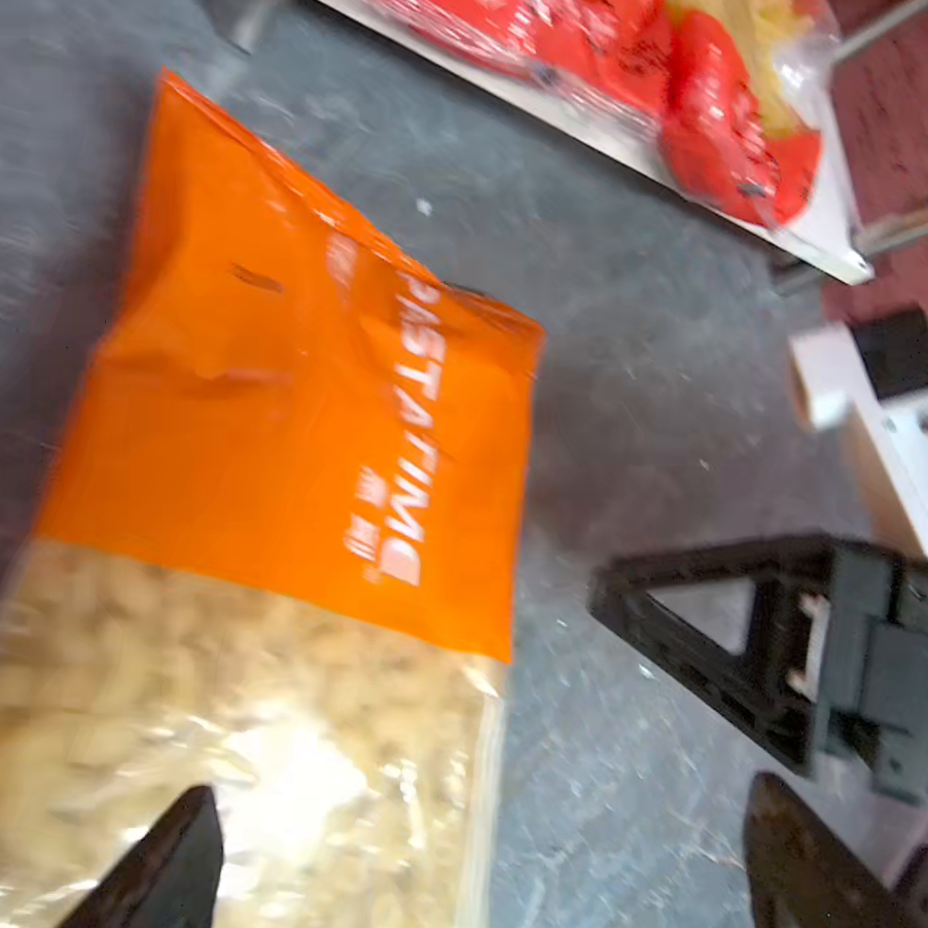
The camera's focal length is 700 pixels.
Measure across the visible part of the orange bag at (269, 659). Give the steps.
True size: about 16.3 cm
Edge pixels: (15, 565), (498, 745)
Apparent size = sqrt((498 - 15)^2 + (745 - 565)^2) = 515 px
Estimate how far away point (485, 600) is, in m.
0.26
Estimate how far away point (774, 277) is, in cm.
58.4
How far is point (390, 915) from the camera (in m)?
0.21
